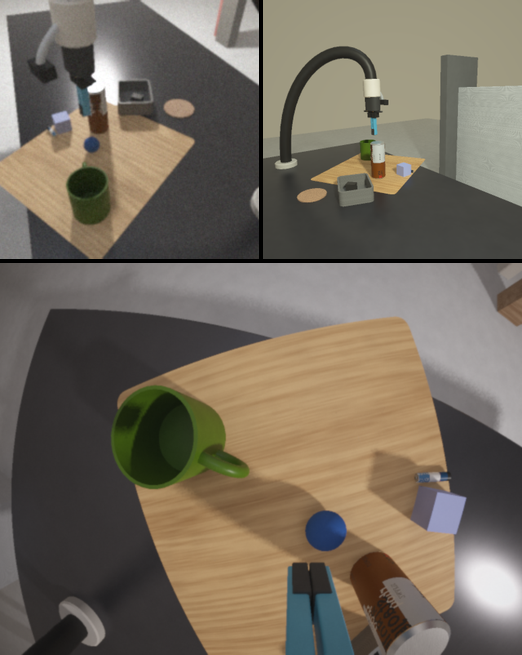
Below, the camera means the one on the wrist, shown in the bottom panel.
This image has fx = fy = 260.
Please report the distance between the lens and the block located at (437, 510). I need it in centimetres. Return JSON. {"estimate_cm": 20.5}
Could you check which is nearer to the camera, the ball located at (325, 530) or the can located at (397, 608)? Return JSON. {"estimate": "can"}
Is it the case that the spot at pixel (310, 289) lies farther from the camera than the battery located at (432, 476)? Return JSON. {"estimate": true}
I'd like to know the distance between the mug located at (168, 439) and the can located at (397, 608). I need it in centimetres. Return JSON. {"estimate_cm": 26.1}
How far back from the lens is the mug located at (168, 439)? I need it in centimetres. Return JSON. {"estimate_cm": 26.2}
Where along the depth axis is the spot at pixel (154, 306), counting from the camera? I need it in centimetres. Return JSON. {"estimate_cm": 88.6}
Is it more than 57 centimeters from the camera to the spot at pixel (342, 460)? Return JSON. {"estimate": false}
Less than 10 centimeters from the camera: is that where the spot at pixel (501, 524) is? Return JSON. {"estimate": false}
